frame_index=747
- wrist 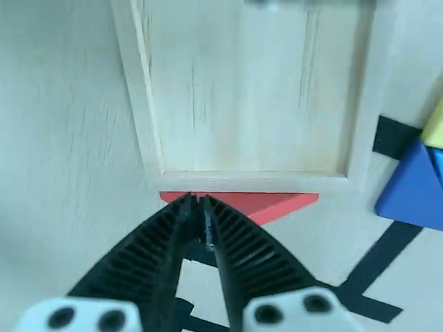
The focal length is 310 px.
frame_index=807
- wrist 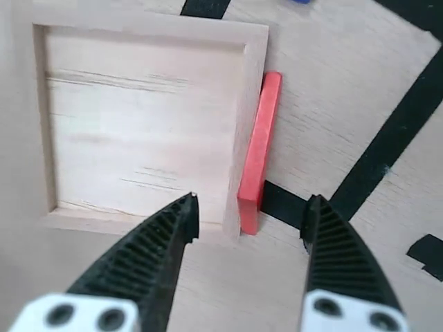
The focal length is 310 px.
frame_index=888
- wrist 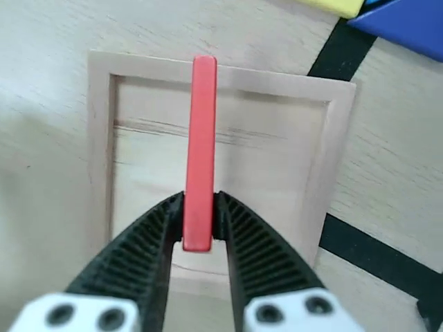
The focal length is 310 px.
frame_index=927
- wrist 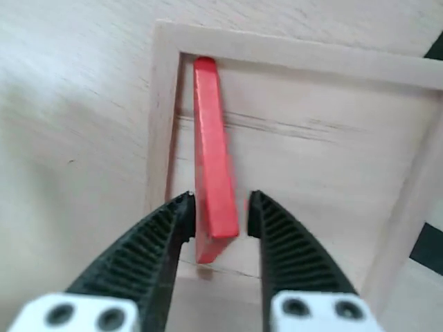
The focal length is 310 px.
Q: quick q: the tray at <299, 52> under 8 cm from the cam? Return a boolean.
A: False
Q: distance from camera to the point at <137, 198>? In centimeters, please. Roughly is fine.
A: The distance from the camera to the point at <137, 198> comes out to 15 cm.
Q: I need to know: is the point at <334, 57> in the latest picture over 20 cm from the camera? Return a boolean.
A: False
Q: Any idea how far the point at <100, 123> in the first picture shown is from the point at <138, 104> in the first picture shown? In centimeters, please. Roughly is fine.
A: Measured in 3D, the distance from the point at <100, 123> in the first picture shown to the point at <138, 104> in the first picture shown is 3 cm.
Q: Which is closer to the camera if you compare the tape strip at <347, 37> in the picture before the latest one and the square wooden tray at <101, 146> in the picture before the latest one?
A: Comparing the tape strip at <347, 37> in the picture before the latest one and the square wooden tray at <101, 146> in the picture before the latest one, the smaller distance from the camera belongs to the tape strip.
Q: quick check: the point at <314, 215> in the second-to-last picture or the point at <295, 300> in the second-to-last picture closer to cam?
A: From the camera's viewpoint, the closer of the point at <314, 215> in the second-to-last picture and the point at <295, 300> in the second-to-last picture is the point at <295, 300> in the second-to-last picture.
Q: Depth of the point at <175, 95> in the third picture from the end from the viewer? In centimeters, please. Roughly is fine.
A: The distance from the camera to the point at <175, 95> in the third picture from the end comes out to 16 cm.
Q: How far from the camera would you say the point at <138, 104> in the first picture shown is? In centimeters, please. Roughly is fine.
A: From where the picture was taken, the point at <138, 104> in the first picture shown is about 17 cm away.
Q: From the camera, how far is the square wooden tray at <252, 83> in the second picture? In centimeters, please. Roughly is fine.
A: Along the camera's viewing axis, the square wooden tray at <252, 83> in the second picture is 16 cm out.
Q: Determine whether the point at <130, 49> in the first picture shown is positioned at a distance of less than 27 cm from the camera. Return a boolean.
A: True
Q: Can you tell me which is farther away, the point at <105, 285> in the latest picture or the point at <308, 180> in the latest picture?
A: Of the point at <105, 285> in the latest picture and the point at <308, 180> in the latest picture, the more distant from the viewpoint is the point at <308, 180> in the latest picture.
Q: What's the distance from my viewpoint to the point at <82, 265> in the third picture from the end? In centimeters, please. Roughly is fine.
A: The point at <82, 265> in the third picture from the end is at a depth of 21 cm.
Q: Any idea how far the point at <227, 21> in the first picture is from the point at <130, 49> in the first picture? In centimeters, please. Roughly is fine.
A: The distance of the point at <227, 21> in the first picture from the point at <130, 49> in the first picture is about 5 cm.
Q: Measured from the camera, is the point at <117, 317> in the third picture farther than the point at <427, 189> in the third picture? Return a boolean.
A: False
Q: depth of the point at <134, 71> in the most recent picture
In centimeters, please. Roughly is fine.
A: Seen from the camera, the point at <134, 71> in the most recent picture lies at a depth of 13 cm.
